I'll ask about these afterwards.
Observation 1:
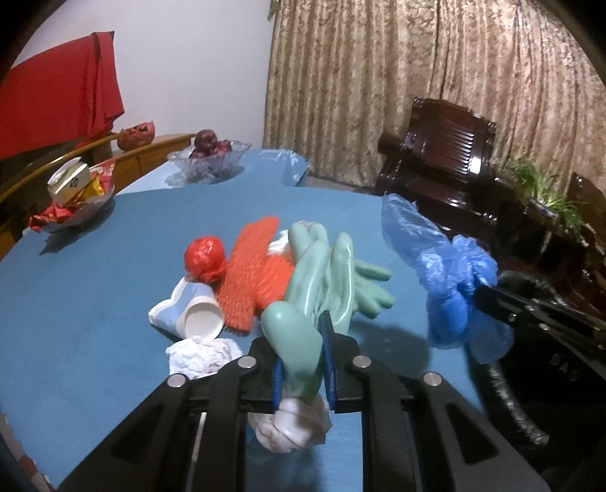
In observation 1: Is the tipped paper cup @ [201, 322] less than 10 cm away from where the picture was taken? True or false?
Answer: false
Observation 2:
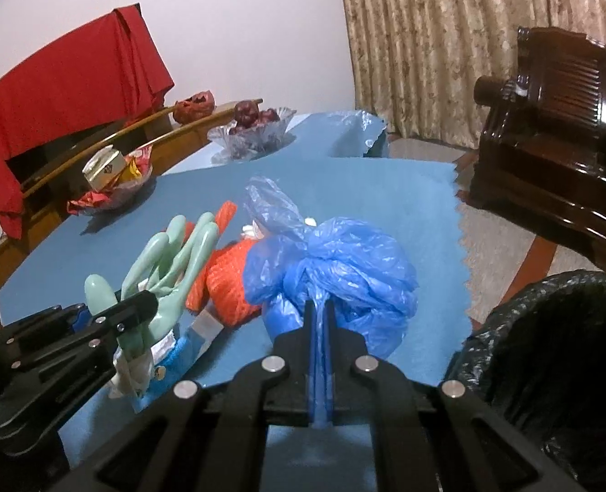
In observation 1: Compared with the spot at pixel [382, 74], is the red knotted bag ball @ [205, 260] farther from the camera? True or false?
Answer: false
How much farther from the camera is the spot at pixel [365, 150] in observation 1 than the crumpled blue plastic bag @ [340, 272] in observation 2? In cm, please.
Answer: 183.0 cm
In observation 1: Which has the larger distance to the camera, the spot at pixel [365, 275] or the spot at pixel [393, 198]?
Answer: the spot at pixel [365, 275]
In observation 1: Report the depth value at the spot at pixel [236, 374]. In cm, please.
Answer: ~6.9 cm
